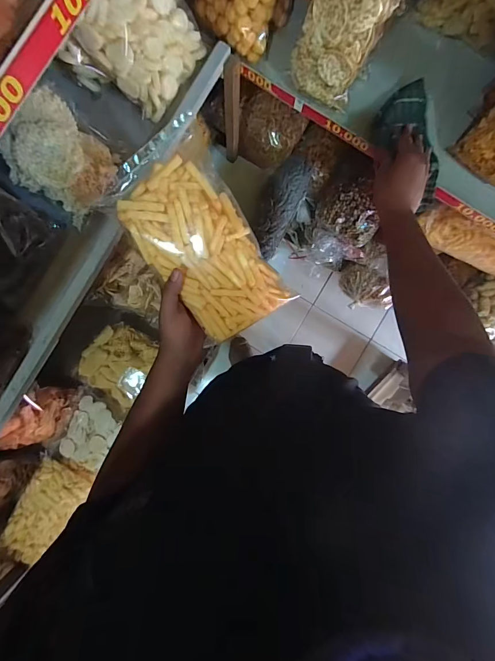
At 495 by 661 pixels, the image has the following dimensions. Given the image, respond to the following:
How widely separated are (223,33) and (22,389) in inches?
26.64

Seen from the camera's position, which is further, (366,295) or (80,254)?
(366,295)

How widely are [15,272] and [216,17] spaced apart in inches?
20.27

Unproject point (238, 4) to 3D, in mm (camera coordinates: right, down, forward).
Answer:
(-14, -494, 519)

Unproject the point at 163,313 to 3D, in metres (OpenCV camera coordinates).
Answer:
(-0.107, -0.022, 0.438)

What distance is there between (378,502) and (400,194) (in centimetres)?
46.4

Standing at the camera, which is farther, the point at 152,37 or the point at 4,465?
the point at 4,465

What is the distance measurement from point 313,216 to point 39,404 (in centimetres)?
87.5

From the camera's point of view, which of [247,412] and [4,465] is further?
[4,465]

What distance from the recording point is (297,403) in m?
0.610

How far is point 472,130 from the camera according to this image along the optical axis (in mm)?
578

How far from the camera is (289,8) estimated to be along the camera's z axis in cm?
59.5

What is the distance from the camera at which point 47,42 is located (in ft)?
0.846

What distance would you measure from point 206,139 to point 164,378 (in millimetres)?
629

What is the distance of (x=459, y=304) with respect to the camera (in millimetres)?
451

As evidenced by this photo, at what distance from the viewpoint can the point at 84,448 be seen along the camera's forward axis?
809 mm

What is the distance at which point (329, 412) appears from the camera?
59.0cm

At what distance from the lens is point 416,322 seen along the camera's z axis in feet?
1.610

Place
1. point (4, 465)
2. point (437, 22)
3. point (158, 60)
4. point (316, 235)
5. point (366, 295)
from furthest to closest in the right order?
point (366, 295)
point (316, 235)
point (4, 465)
point (437, 22)
point (158, 60)

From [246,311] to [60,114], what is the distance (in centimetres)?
40.3

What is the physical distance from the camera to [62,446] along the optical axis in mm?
824

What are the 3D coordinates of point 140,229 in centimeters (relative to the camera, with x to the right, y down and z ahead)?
(-13.1, -12.4, 41.9)

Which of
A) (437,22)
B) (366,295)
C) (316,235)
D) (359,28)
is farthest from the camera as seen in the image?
(366,295)
